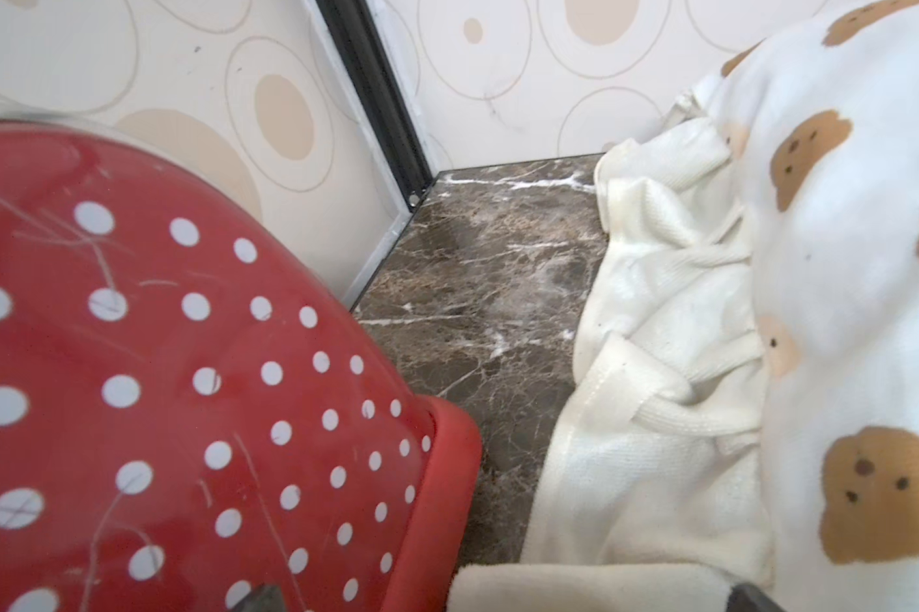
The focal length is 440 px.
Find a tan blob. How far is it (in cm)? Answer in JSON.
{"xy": [599, 7], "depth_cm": 34.5}
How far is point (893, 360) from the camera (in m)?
0.11
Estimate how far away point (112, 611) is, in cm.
8.6
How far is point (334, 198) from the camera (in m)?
0.41
